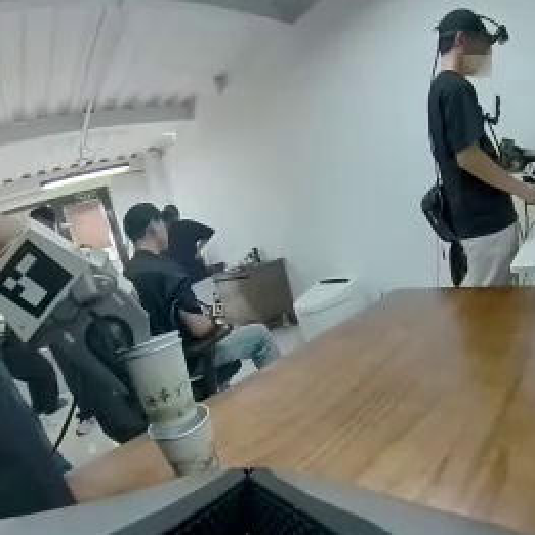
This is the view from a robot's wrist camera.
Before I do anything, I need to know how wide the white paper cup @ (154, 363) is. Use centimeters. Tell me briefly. Somewhere near 6 centimeters.
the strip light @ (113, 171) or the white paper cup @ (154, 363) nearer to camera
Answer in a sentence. The white paper cup is nearer.
